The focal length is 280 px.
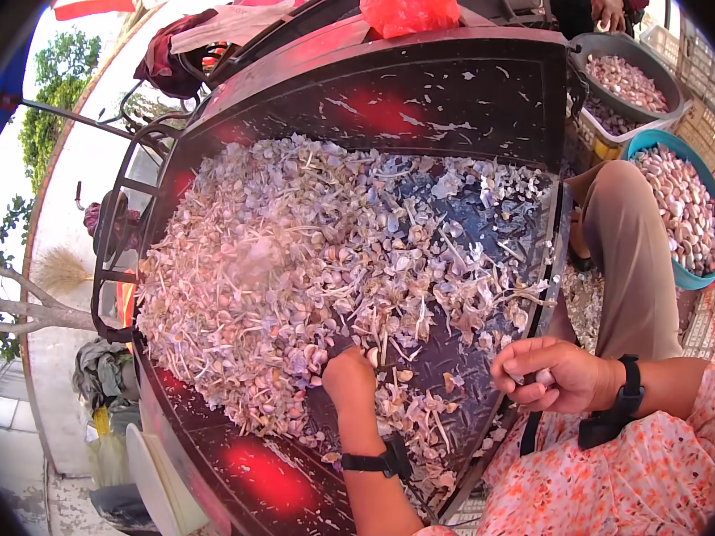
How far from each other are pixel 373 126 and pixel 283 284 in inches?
12.25

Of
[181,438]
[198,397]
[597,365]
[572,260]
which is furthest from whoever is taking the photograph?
[572,260]

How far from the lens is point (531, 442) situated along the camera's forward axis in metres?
0.256

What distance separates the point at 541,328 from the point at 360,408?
0.904ft

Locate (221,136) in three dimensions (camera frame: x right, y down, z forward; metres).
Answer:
(-0.353, -0.346, 0.591)

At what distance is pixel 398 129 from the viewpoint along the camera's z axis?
37.6 cm

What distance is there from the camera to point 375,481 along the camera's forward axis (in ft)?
0.877

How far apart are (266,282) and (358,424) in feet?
0.987

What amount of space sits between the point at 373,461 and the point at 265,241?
1.278ft

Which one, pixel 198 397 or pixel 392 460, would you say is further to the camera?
pixel 198 397

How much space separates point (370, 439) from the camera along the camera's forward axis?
308 millimetres

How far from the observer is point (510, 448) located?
0.286 meters

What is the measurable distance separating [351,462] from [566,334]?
0.402m

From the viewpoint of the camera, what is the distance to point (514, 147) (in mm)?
310

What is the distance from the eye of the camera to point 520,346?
22.9 centimetres

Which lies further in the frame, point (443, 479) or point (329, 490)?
point (329, 490)

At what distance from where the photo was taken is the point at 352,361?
371 millimetres

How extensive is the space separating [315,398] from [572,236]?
72.0 cm

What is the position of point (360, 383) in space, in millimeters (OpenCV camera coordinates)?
(4, 157, 353)

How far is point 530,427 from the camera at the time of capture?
27.7 cm

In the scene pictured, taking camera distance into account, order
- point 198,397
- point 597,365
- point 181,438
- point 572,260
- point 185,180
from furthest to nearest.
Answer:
point 185,180 > point 572,260 > point 198,397 > point 181,438 > point 597,365

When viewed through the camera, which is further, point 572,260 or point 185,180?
point 185,180

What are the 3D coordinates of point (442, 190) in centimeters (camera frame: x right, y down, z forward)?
(13.4, -12.6, 41.3)
